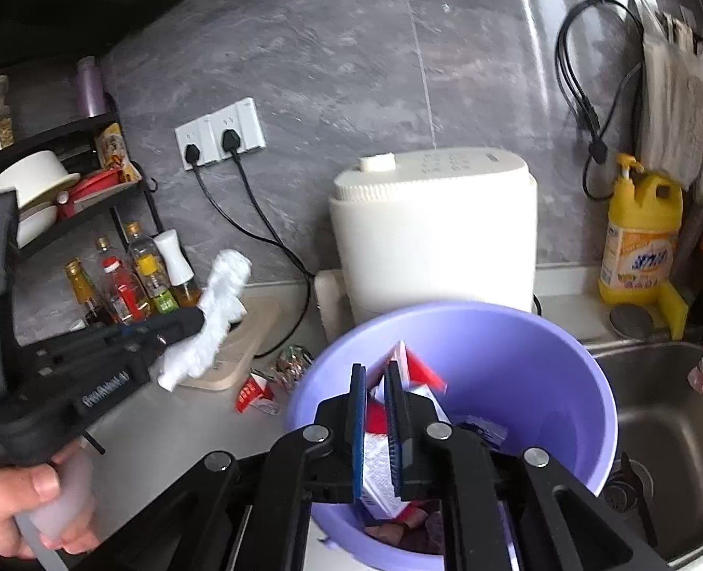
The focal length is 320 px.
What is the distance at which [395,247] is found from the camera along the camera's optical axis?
26.0 centimetres

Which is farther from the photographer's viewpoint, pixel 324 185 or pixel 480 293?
pixel 324 185

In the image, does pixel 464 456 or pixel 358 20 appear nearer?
pixel 464 456

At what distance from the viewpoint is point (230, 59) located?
396 mm

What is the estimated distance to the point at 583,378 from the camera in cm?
15.2

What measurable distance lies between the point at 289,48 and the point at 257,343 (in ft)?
1.53

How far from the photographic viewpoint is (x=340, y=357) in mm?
221

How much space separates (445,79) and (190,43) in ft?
1.44

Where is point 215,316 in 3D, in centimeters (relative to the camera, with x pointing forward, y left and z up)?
(20.4, 9.4, -2.1)

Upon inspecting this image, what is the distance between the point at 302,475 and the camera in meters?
0.06

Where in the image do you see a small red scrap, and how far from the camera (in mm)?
[251, 392], 404 mm

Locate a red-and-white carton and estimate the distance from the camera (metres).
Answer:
[380,483], 0.182 metres

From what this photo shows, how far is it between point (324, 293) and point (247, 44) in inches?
16.36

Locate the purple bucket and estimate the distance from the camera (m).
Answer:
[567,385], 0.171 m

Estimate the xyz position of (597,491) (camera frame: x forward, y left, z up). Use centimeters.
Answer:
(8.8, -11.0, -9.4)

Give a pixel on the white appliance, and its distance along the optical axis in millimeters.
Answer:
[432,229], 243 millimeters

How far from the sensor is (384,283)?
282 millimetres

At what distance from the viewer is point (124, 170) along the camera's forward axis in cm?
49.9

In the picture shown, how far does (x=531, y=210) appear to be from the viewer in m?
0.24

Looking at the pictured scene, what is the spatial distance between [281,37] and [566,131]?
0.45 metres

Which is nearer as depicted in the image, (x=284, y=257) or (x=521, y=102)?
(x=521, y=102)
